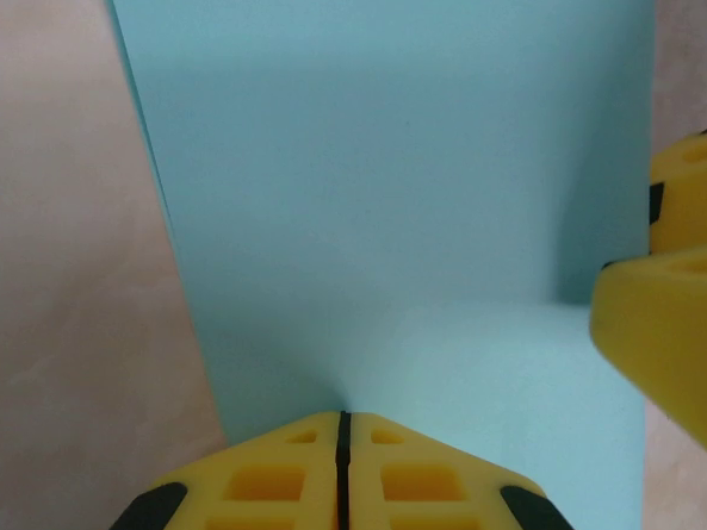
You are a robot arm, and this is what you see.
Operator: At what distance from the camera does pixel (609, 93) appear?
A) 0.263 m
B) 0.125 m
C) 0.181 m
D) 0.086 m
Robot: B
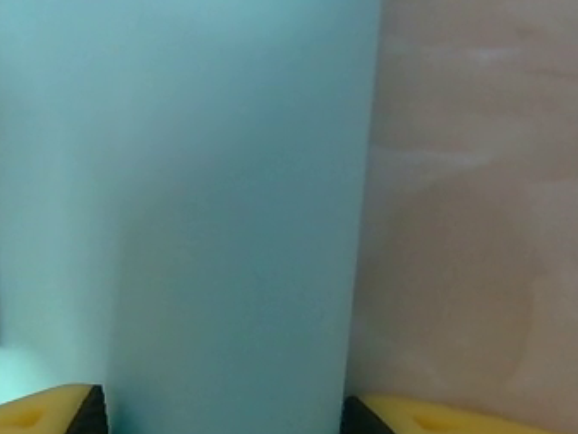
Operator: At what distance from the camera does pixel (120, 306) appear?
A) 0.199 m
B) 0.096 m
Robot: B
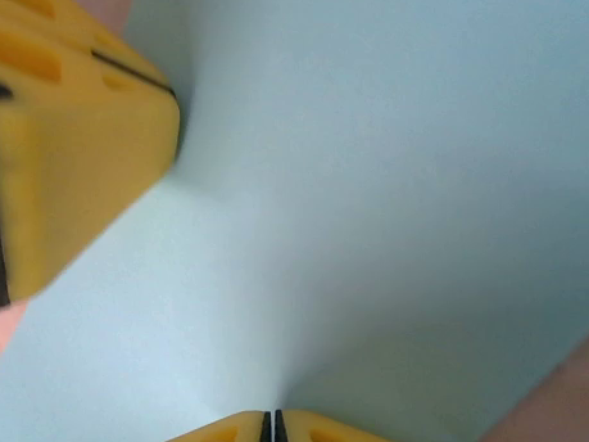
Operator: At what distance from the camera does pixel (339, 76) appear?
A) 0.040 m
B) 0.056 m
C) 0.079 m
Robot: C
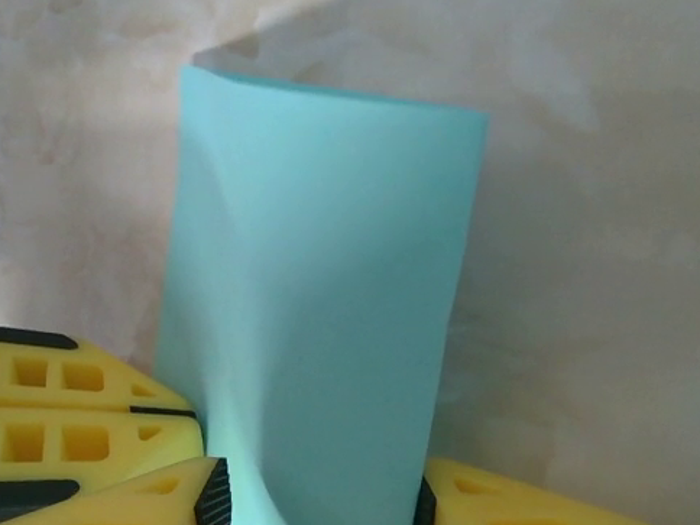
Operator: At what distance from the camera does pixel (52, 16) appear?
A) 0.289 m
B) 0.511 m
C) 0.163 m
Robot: C
